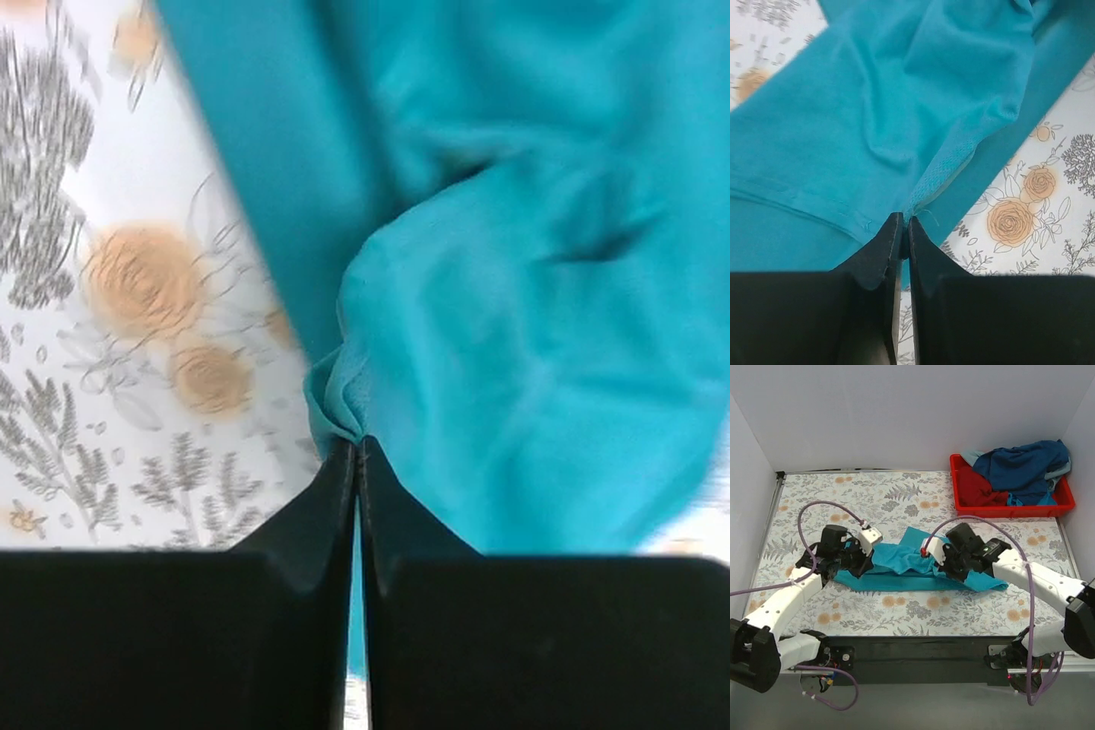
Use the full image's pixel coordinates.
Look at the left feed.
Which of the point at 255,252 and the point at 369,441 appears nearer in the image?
the point at 369,441

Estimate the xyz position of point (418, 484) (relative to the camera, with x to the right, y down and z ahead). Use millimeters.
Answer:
(20, 44, 219)

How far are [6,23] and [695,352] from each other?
0.262 meters

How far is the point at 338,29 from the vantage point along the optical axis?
0.183 meters

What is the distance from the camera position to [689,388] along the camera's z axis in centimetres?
23.1

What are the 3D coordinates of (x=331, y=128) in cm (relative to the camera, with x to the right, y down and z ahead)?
(-1.1, -7.6, 19.3)

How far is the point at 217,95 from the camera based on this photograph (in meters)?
0.193

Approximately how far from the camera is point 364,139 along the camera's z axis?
7.69 inches

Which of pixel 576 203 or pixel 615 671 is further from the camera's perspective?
pixel 576 203

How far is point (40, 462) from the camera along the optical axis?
230 millimetres

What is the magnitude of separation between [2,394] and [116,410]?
1.63 inches

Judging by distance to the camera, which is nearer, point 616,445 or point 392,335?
point 392,335

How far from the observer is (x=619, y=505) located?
0.792 feet

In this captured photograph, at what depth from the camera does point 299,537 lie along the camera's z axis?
0.273ft

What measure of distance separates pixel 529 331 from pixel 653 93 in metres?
0.087

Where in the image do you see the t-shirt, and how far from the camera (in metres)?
[575,259], 0.216 metres

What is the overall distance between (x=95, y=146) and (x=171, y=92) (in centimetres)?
3.1

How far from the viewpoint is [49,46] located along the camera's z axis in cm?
18.6
